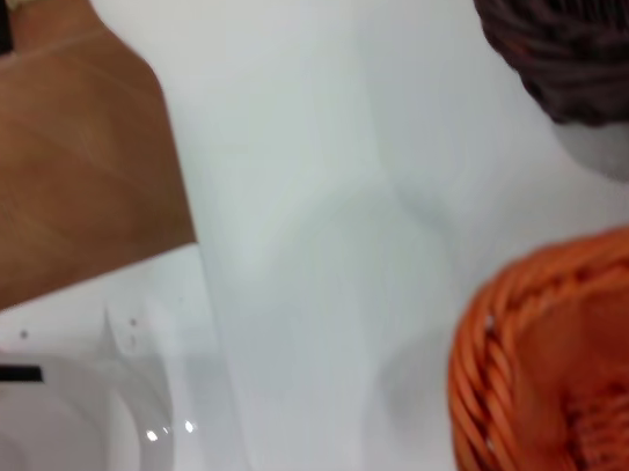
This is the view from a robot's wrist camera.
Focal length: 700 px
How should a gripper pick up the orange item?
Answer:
Grip its woven rim gently.
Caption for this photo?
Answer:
Two woven baskets, one orange and one dark, stand on a white surface in a blurry close-up.
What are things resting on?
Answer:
They are resting on a smooth, white, table-like surface.
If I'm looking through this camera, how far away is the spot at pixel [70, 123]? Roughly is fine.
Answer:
about 1162 mm
